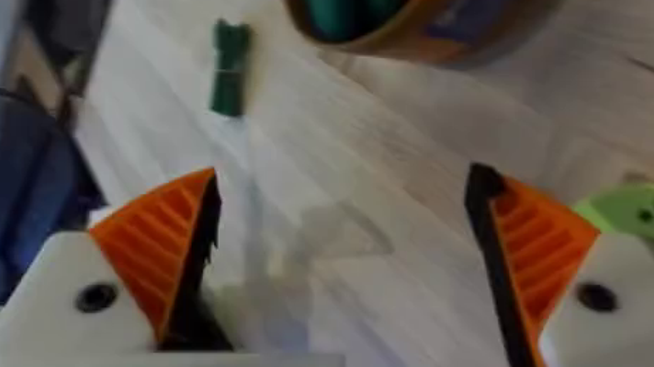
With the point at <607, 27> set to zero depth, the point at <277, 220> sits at 0.205 meters.
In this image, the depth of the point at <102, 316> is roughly 0.148 meters.
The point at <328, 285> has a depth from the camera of 0.423 meters.
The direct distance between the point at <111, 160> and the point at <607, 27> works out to 0.702 meters.
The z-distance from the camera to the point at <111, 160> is 0.786 meters.
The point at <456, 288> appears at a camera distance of 0.336 meters.
